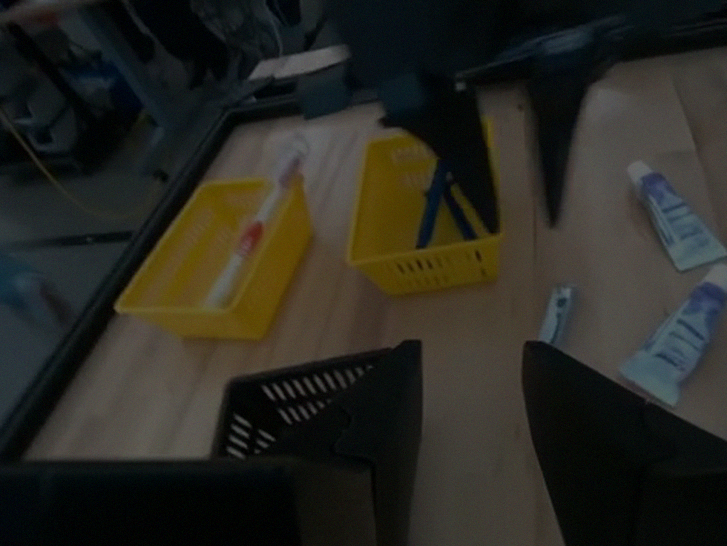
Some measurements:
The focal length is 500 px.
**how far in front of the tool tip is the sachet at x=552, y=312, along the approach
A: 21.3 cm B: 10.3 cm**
A

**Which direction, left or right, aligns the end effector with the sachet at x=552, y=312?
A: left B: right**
B

